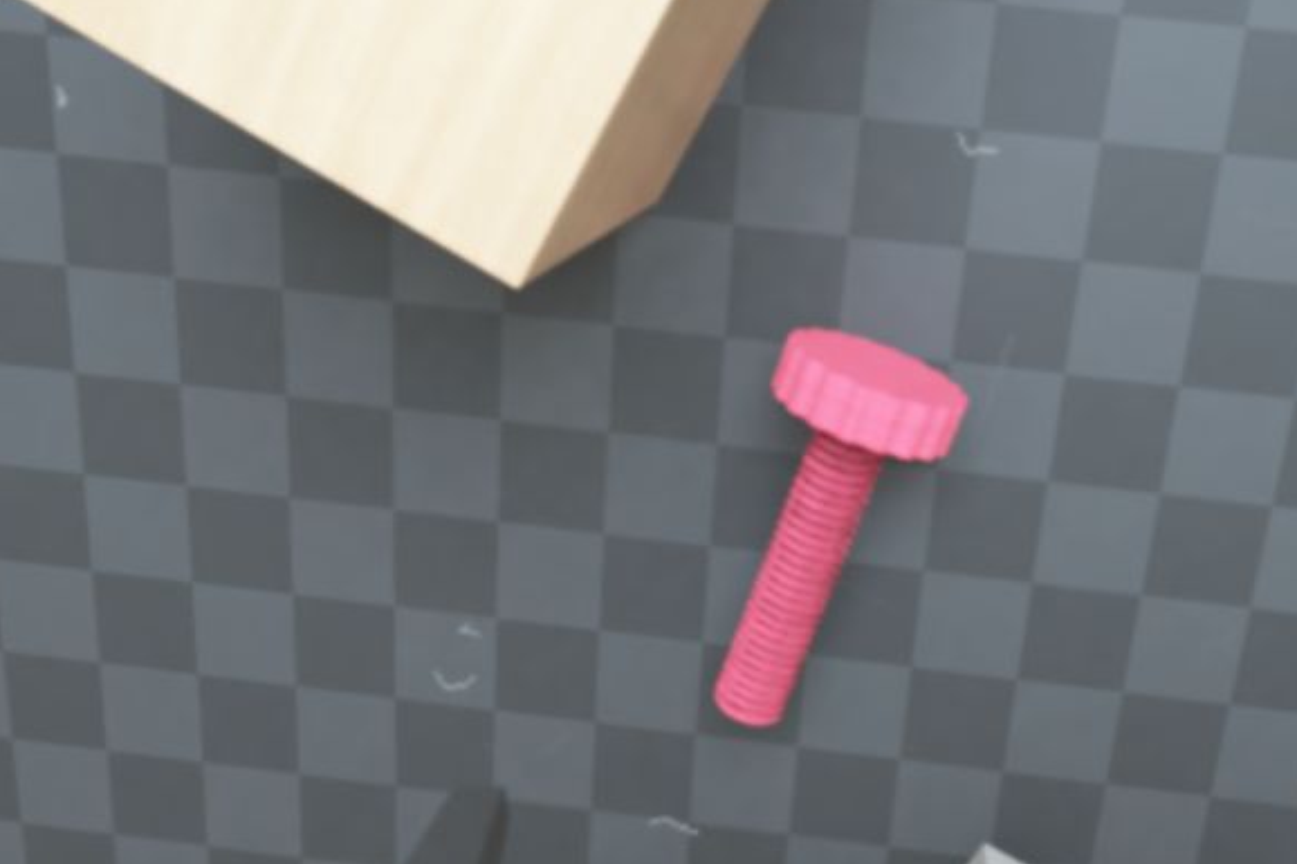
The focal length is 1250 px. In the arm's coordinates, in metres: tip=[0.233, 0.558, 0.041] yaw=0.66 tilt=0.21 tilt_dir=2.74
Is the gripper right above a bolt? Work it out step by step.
Bolt: at (829, 497)
Spot straight below the gripper: (911, 498)
Error right in the picture ~ -0.011 m
Error up in the picture ~ 0.006 m
Picture right, in the arm's axes = (cos(yaw), sin(yaw)) = (cos(0.66), sin(0.66)) = (0.790, 0.613)
Picture up, in the arm's axes = (-sin(yaw), cos(yaw)) = (-0.613, 0.790)
Move = error right * picture right + error up * picture up = -0.011 * (0.790, 0.613) + 0.006 * (-0.613, 0.790) = (-0.012, -0.002) m
Target = tip + move = (0.233, 0.558) + (-0.012, -0.002) = (0.221, 0.556) m
Distance to move = sqrt((-0.012)**2 + (-0.002)**2) = 0.012 m
Lined up (within 0.02 m)? 0.012 < 0.02, so yes
